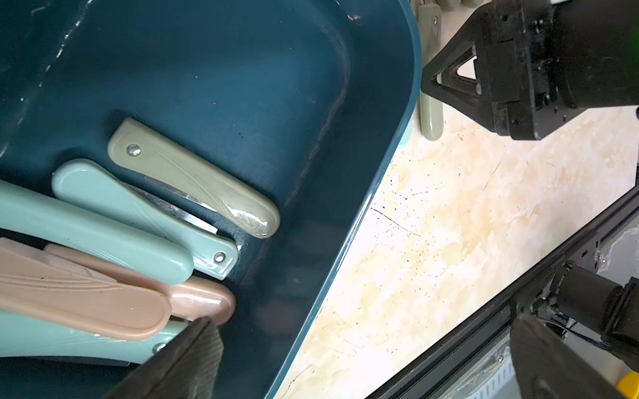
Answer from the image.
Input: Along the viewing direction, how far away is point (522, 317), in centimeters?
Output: 8.7 cm
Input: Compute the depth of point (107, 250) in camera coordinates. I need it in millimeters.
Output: 166 mm
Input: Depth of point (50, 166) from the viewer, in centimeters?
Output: 16.3 cm
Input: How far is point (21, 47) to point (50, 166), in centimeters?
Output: 5.0 cm
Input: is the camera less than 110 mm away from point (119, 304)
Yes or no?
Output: No
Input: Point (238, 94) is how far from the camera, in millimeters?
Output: 185 mm
